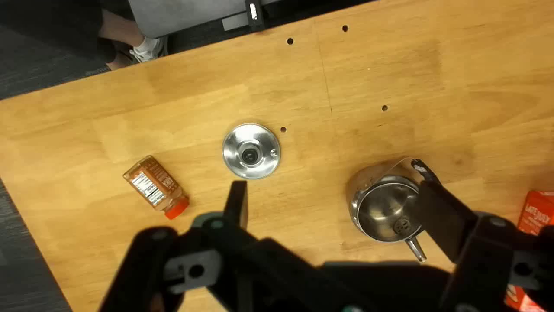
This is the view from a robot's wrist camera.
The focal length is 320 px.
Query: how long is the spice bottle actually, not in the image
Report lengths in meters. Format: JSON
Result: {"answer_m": 0.109}
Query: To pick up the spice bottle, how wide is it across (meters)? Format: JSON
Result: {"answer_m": 0.054}
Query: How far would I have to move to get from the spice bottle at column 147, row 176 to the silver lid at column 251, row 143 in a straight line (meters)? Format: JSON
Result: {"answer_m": 0.176}
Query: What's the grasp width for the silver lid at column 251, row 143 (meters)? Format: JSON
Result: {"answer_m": 0.094}
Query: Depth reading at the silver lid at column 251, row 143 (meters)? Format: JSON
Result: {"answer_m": 0.505}
